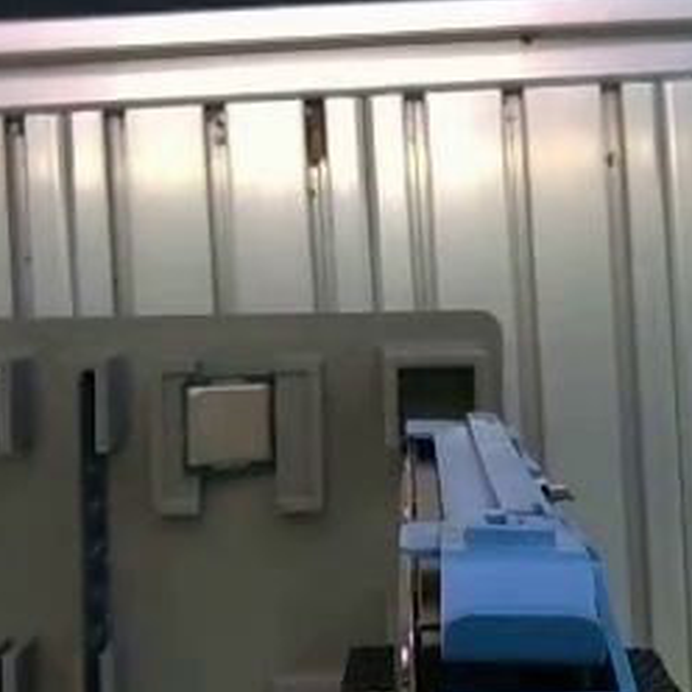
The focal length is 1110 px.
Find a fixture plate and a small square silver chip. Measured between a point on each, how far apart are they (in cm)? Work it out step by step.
Fixture plate: pixel (235, 537), depth ≈ 43.1 cm
Small square silver chip: pixel (230, 425), depth ≈ 42.2 cm
Gap across the image ≈ 4.5 cm
Depth gap = 43.1 − 42.2 = 0.9 cm
Distance = √(gap across the image² + depth gap²) = √(4.5² + 0.9²) = 4.6 cm
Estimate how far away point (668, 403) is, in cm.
44.7
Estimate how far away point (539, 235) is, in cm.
44.7
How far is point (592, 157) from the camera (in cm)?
44.8
